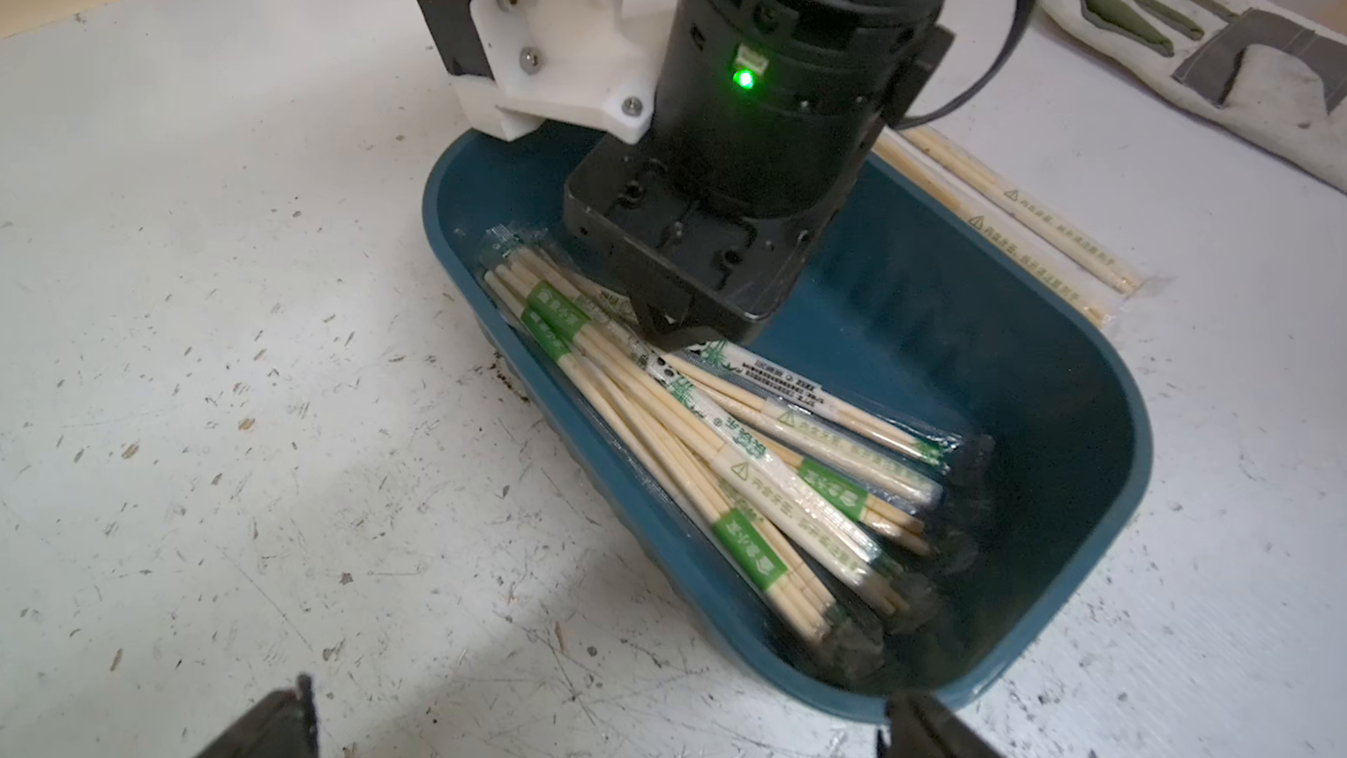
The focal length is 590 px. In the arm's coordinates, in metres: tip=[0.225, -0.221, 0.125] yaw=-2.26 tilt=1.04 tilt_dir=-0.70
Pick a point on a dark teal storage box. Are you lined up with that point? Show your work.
Dark teal storage box: at (1042, 412)
Spot straight below the gripper: (592, 755)
Gap right in the image ≈ 0.168 m
Gap up in the image ≈ 0.102 m
Image right, in the arm's axes = (cos(yaw), sin(yaw)) = (cos(-2.26), sin(-2.26)) = (-0.636, -0.772)
Image up, in the arm's axes = (-sin(yaw), cos(yaw)) = (0.772, -0.636)
Move = gap right * image right + gap up * image up = 0.168 * (-0.636, -0.772) + 0.102 * (0.772, -0.636) = (-0.028, -0.195) m
Goal = tip + move = (0.225, -0.221) + (-0.028, -0.195) = (0.197, -0.416) m
Length of the move = sqrt((-0.028)^2 + (-0.195)^2) = 0.197 m
Lined up (within 0.02 m)? 0.197 >= 0.02, so no
